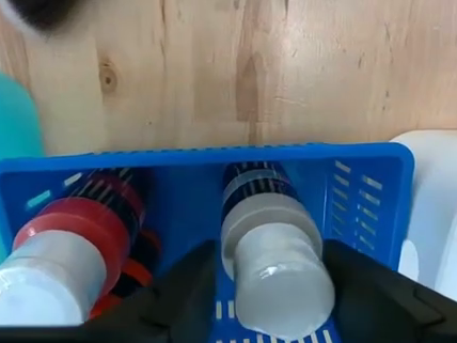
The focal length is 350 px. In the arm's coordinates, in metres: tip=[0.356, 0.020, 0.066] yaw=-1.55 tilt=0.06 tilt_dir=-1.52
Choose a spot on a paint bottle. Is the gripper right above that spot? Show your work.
Paint bottle: at (274, 268)
Spot straight below the gripper: (273, 252)
Offset right in the image: about -0.003 m
Offset up in the image: about 0.007 m (measured parallel to the ground, though from here the point appears below the landing spot)
Image right, in the arm's axes = (cos(yaw), sin(yaw)) = (cos(-1.55), sin(-1.55)) = (0.021, -1.000)
Image up, in the arm's axes = (-sin(yaw), cos(yaw)) = (1.000, 0.021)
Move = offset right * image right + offset up * image up = -0.003 * (0.021, -1.000) + 0.007 * (1.000, 0.021) = (0.007, 0.003) m
Goal = tip + move = (0.356, 0.020) + (0.007, 0.003) = (0.363, 0.023) m
Distance to move = sqrt(0.007^2 + 0.003^2) = 0.008 m
Lined up (within 0.02 m)? 0.008 < 0.02, so yes
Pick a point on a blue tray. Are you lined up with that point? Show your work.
Blue tray: at (350, 178)
Spot straight below the gripper: (273, 252)
Offset right in the image: about 0.044 m
Offset up in the image: about 0.006 m
Image right, in the arm's axes = (cos(yaw), sin(yaw)) = (cos(-1.55), sin(-1.55)) = (0.021, -1.000)
Image up, in the arm's axes = (-sin(yaw), cos(yaw)) = (1.000, 0.021)
Move = offset right * image right + offset up * image up = 0.044 * (0.021, -1.000) + 0.006 * (1.000, 0.021) = (0.007, -0.044) m
Goal = tip + move = (0.356, 0.020) + (0.007, -0.044) = (0.363, -0.024) m
Distance to move = sqrt(0.007^2 + (-0.044)^2) = 0.045 m
Lined up (within 0.02 m)? 0.045 >= 0.02, so no
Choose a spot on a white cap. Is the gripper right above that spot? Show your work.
White cap: at (40, 291)
Spot straight below the gripper: (273, 252)
Offset right in the image: about -0.061 m
Offset up in the image: about 0.004 m
Image right, in the arm's axes = (cos(yaw), sin(yaw)) = (cos(-1.55), sin(-1.55)) = (0.021, -1.000)
Image up, in the arm's axes = (-sin(yaw), cos(yaw)) = (1.000, 0.021)
Move = offset right * image right + offset up * image up = -0.061 * (0.021, -1.000) + 0.004 * (1.000, 0.021) = (0.003, 0.061) m
Goal = tip + move = (0.356, 0.020) + (0.003, 0.061) = (0.359, 0.081) m
Distance to move = sqrt(0.003^2 + 0.061^2) = 0.061 m
Lined up (within 0.02 m)? 0.061 >= 0.02, so no
